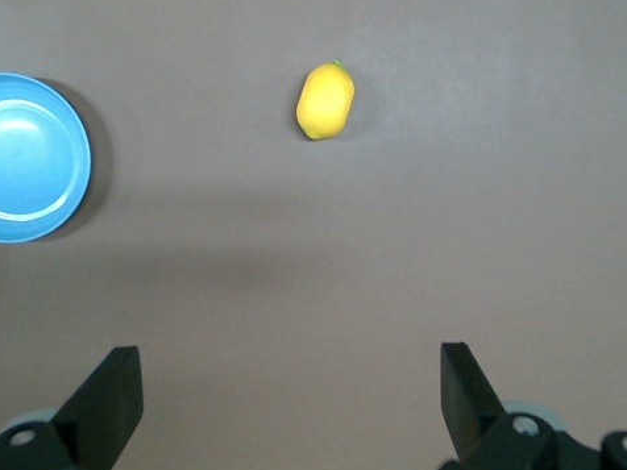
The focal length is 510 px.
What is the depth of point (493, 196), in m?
0.61
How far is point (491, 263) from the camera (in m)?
0.61
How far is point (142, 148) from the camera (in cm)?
60.5
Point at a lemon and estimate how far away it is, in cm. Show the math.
Pixel: (324, 104)
Edge pixels: (313, 139), (339, 60)
Size in the image = √((339 − 313)² + (139 − 60)²) = 83 px
Physical size ≈ 9.1 cm
Distance from the camera = focal length × physical size ÷ size in the image = 510 × 9.1 ÷ 83 = 55.9 cm
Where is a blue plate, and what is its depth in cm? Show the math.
Pixel: (4, 153)
Edge pixels: (4, 73), (4, 241)
Size in the image = 241 − 73 = 168 px
Physical size ≈ 19.6 cm
Distance from the camera = focal length × physical size ÷ size in the image = 510 × 19.6 ÷ 168 = 59.5 cm
